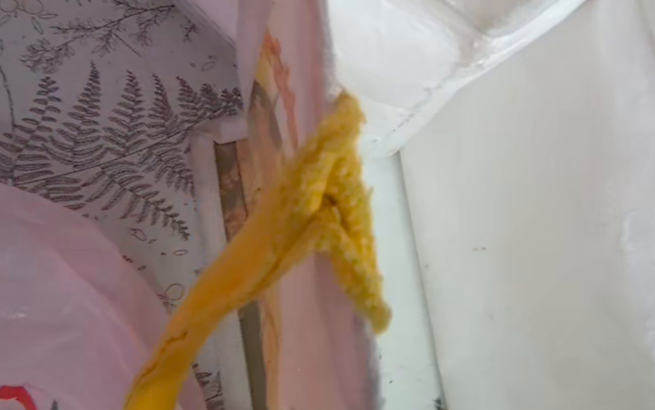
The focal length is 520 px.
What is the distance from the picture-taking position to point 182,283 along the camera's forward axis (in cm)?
28.8

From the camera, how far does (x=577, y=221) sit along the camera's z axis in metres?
0.186

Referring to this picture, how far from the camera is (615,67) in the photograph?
0.167 metres

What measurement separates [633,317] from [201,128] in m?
0.234

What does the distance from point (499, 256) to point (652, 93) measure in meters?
0.088

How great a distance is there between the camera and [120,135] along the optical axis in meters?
0.291

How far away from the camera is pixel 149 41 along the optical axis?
304 millimetres

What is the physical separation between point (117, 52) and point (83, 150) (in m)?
0.055

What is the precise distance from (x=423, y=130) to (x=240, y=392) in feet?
0.517

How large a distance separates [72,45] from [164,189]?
88mm

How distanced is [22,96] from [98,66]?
3.8cm

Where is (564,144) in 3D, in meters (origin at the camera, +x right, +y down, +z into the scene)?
(0.089, -0.021, 0.184)

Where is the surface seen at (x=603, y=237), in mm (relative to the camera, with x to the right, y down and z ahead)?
(100, 11, 179)

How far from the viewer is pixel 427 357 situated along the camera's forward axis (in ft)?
0.827

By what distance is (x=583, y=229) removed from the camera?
185mm

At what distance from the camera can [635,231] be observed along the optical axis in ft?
0.557

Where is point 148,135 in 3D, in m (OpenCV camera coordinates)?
(-0.095, -0.037, 0.295)

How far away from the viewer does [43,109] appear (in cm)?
28.1
